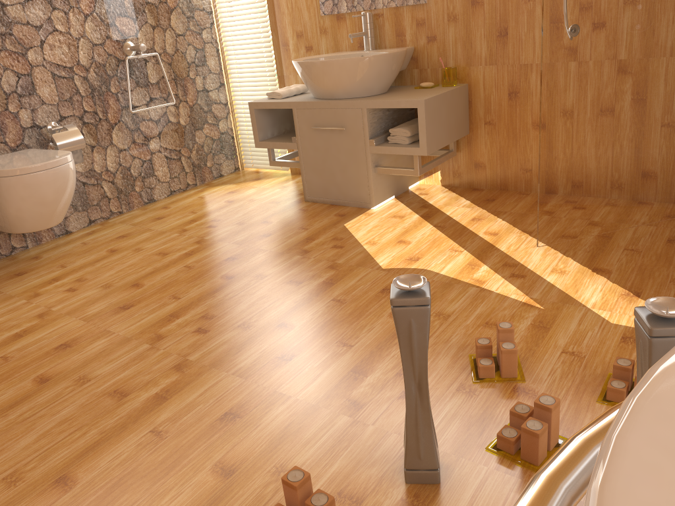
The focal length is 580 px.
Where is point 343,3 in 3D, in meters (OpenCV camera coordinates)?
(0.03, -1.42, 3.34)

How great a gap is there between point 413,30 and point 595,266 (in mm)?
1671

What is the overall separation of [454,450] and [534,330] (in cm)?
61

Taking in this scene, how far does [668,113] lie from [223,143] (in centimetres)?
279

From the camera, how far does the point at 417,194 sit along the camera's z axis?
329cm

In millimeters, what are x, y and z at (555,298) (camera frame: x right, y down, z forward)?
(746, 157, 2003)

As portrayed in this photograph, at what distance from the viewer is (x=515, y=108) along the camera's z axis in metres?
2.99

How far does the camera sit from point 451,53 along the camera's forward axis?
3079 millimetres

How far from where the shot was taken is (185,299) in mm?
2320

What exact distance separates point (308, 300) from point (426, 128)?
3.62 ft

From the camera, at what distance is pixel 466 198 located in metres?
3.12

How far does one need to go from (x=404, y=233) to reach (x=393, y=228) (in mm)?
89

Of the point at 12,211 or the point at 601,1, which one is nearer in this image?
the point at 601,1

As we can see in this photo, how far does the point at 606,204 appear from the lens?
2.37m

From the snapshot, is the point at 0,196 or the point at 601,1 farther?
the point at 0,196

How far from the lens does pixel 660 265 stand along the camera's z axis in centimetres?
215

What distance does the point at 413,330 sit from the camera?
115 cm

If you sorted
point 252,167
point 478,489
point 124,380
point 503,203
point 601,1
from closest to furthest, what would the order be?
1. point 478,489
2. point 124,380
3. point 601,1
4. point 503,203
5. point 252,167

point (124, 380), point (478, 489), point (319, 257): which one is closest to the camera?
point (478, 489)

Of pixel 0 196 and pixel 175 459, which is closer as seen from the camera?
pixel 175 459

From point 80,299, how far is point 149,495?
131cm

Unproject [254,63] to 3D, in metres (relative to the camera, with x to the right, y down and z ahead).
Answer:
(-0.55, -1.25, 3.87)

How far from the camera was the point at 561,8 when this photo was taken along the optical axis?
6.70ft
